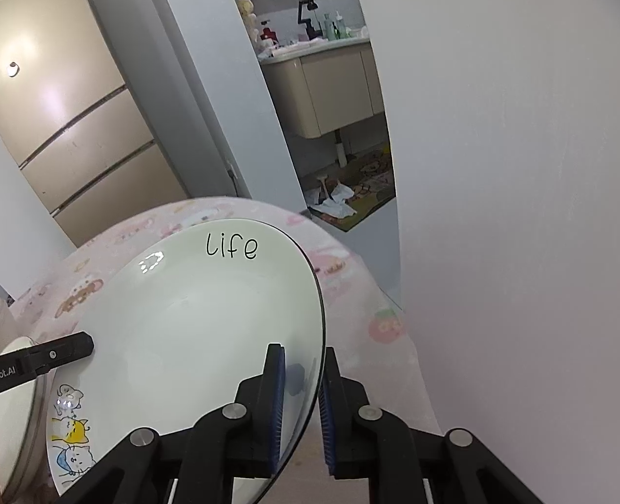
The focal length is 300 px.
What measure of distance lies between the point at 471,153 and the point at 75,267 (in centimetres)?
53.4

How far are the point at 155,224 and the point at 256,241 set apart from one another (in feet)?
0.910

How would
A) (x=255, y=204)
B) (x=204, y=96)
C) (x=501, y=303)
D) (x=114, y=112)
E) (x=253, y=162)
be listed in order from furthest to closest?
(x=253, y=162) → (x=204, y=96) → (x=114, y=112) → (x=255, y=204) → (x=501, y=303)

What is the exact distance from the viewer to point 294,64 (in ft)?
3.536

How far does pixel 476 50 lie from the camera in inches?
5.20

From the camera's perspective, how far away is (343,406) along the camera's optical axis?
77 millimetres

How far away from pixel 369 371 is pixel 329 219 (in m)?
1.356

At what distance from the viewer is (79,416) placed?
12.7 cm

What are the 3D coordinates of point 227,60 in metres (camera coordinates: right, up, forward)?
(-0.305, 0.752, 0.965)

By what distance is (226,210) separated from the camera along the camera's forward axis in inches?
13.52

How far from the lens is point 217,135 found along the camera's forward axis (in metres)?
1.285

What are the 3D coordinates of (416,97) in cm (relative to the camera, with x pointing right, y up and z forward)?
(8.7, 12.7, 21.0)

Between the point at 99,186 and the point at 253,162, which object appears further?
the point at 253,162

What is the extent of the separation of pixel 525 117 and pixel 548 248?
0.281 ft

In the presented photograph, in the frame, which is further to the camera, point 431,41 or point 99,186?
point 99,186

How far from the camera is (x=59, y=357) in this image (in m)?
0.137

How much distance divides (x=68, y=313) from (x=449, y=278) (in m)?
0.455

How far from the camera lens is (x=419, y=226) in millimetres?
304

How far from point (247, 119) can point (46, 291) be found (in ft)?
3.314

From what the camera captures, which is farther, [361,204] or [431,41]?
[361,204]

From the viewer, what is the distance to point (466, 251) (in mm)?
245

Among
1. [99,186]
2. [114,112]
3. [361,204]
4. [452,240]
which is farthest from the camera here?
[361,204]

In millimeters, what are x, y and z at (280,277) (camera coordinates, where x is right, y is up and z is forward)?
(-15, -13, 152)
